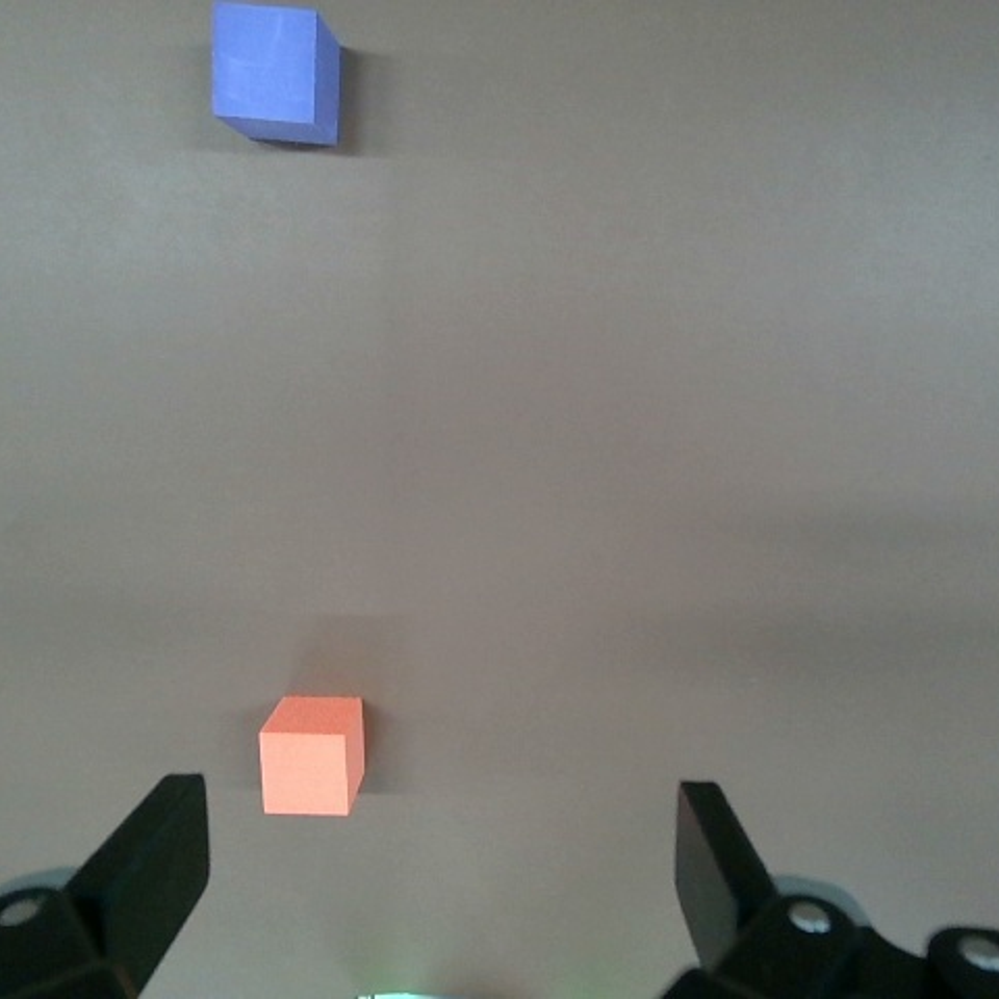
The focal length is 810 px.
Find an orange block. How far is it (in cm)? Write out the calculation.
Pixel: (311, 737)
Edge pixels: (311, 698), (311, 814)
Span in pixels = 814 − 698 = 116 px
Physical span ≈ 8.2 cm
Distance = focal length × physical span ÷ span in pixels = 810 × 8.2 ÷ 116 = 57.3 cm
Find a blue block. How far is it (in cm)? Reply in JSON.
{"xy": [273, 53], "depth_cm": 45.5}
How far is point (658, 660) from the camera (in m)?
0.595
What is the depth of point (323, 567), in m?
0.585
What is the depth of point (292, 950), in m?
0.658
